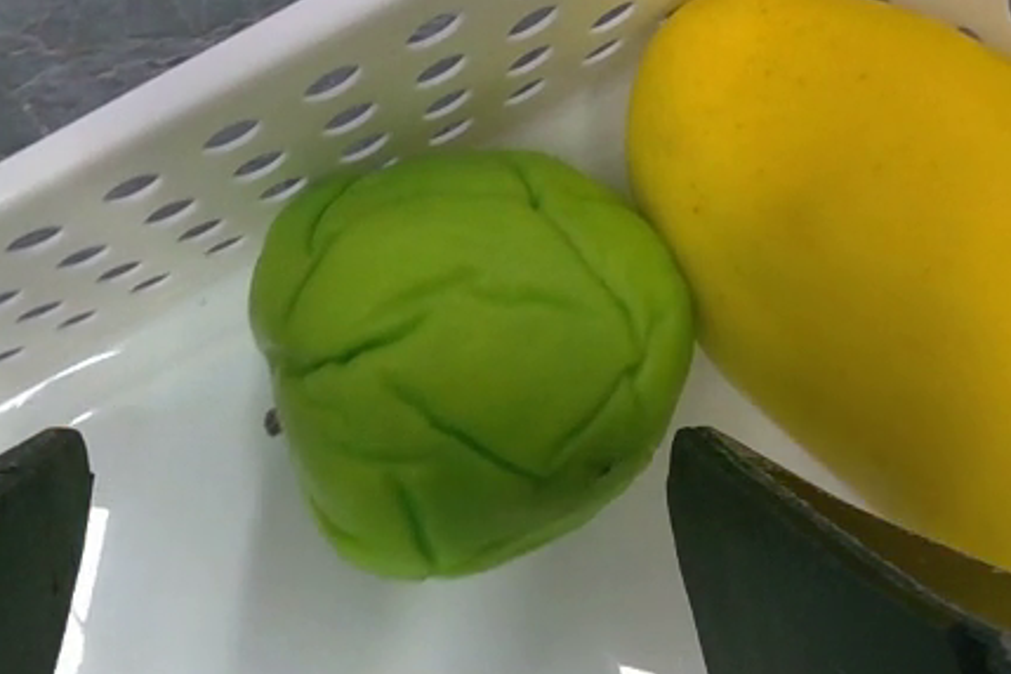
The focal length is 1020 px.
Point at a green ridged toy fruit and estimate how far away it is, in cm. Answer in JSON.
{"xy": [465, 357], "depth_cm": 13.6}
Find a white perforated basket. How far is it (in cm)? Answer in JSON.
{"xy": [104, 269], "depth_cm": 16.2}
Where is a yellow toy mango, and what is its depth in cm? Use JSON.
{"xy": [998, 307], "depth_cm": 11.8}
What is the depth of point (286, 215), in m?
0.156
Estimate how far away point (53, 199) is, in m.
0.128
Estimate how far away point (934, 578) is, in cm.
9.0
